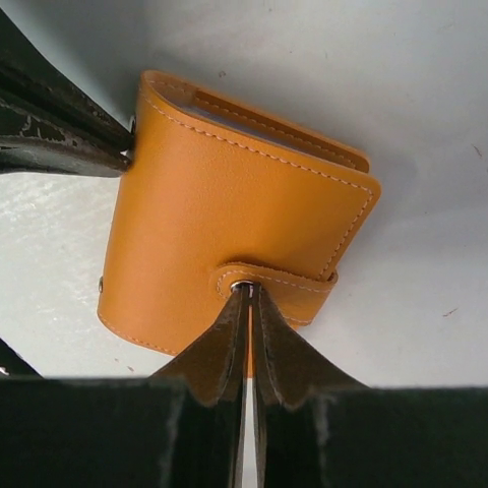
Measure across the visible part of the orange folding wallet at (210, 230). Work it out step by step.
Physical span ≈ 7.8 cm
Edge pixels: (118, 195), (336, 280)
Span in pixels = √((336 − 118)² + (280 − 195)²) = 234 px
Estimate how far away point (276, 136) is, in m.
0.133
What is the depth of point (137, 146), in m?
0.129
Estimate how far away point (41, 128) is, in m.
0.098
